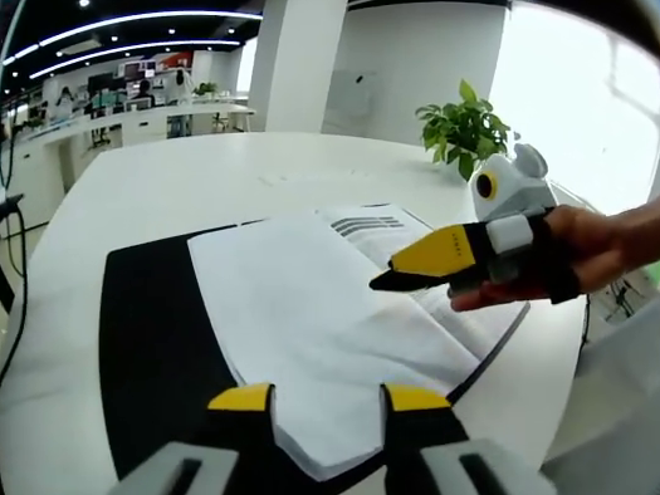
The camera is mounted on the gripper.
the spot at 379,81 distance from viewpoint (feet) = 9
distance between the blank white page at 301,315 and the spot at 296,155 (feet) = 2
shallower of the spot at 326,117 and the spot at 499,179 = spot at 499,179
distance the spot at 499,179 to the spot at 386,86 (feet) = 10
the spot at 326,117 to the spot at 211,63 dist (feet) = 15
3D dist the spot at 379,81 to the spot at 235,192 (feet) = 10
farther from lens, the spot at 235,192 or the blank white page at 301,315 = spot at 235,192
